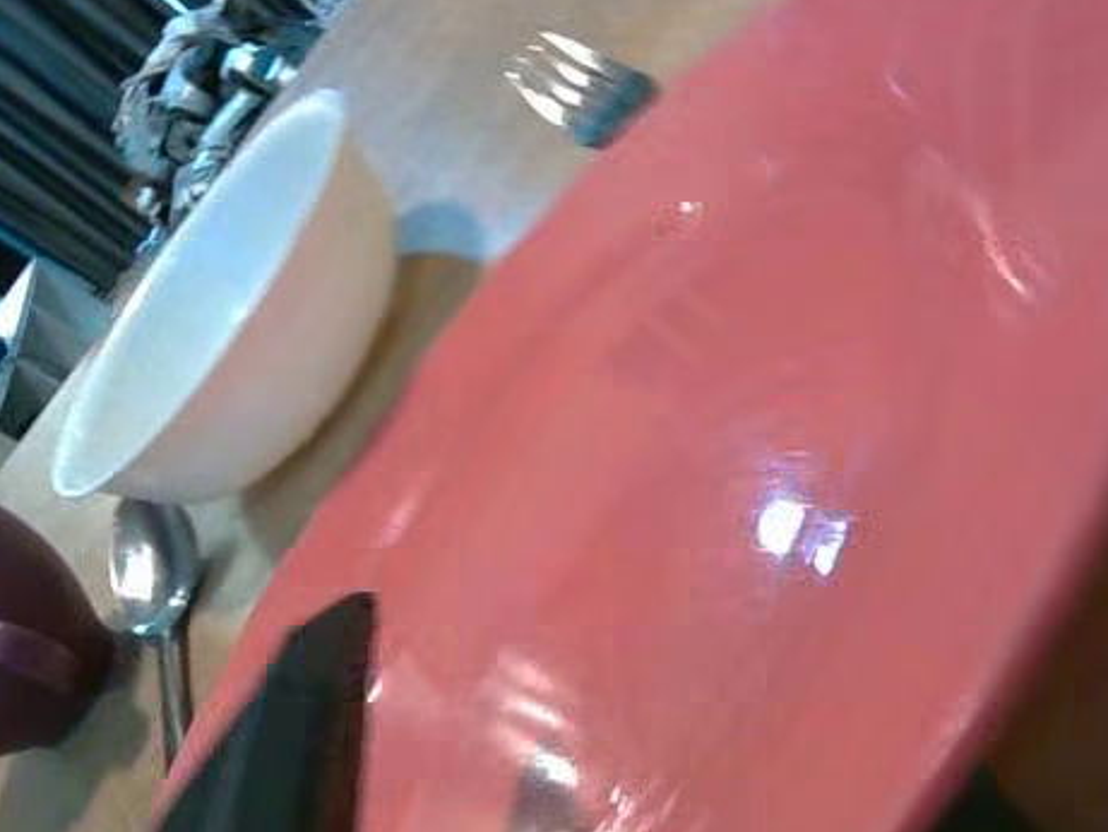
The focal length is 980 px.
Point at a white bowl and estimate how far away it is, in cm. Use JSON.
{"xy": [243, 335], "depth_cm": 23.9}
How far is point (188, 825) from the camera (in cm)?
7.6
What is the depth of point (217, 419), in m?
0.26
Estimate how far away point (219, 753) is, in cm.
8.3
